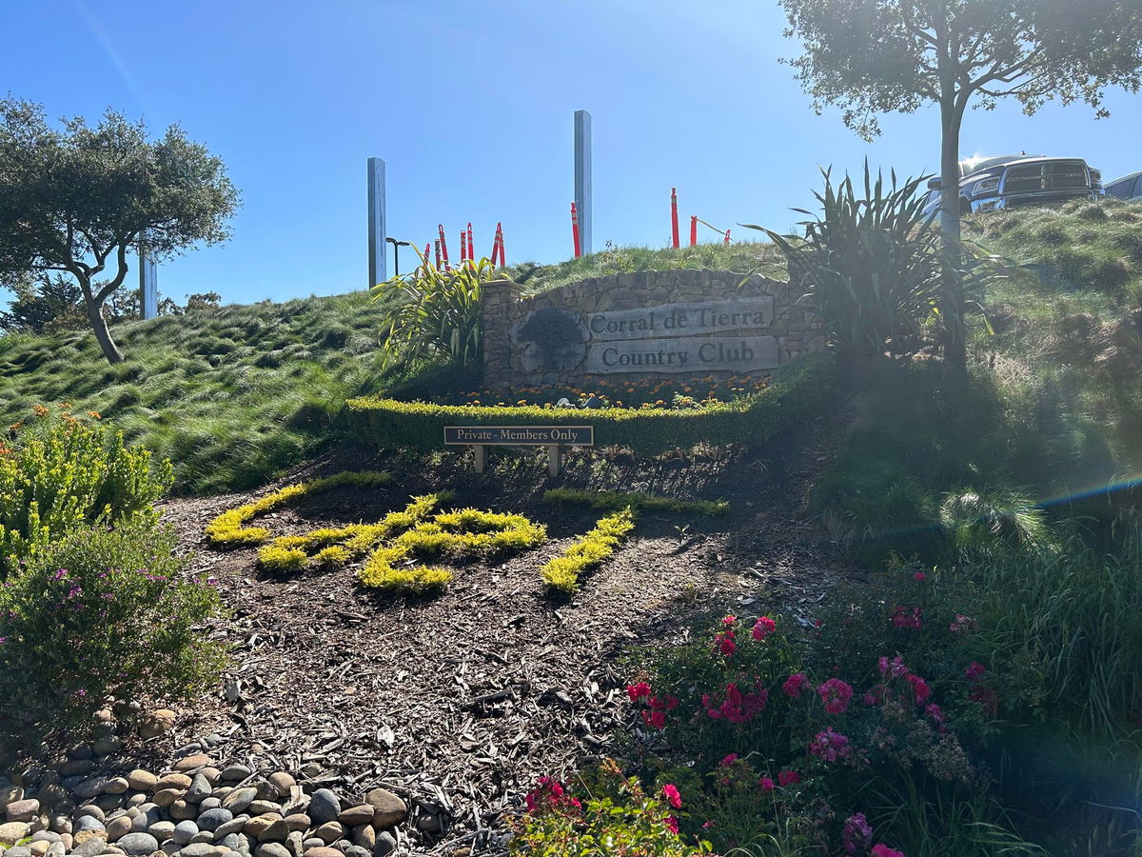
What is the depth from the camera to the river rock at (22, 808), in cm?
305.9
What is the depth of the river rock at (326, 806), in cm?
300.8
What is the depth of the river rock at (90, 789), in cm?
323.2
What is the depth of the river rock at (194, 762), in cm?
335.2
